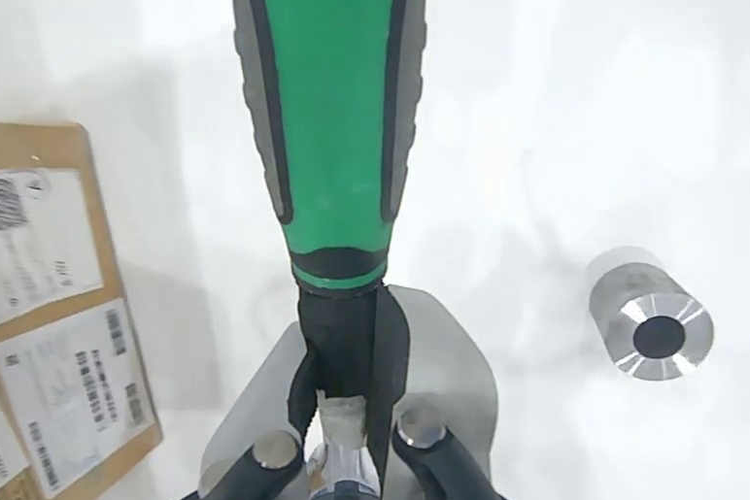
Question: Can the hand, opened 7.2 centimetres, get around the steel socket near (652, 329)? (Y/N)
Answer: Y.

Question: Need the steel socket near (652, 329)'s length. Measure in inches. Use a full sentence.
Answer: End to end, the steel socket near (652, 329) spans about 2.2 inches.

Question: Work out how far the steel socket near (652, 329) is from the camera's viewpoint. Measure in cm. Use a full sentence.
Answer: From where the picture was taken, the steel socket near (652, 329) is about 18.4 centimetres away.

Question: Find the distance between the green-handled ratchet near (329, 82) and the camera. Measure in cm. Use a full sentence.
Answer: In this image, the depth of the green-handled ratchet near (329, 82) is roughly 6.9 centimetres.

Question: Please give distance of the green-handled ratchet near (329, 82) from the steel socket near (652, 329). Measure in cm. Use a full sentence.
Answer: The real-world distance between the green-handled ratchet near (329, 82) and the steel socket near (652, 329) is approximately 17.4 centimetres.

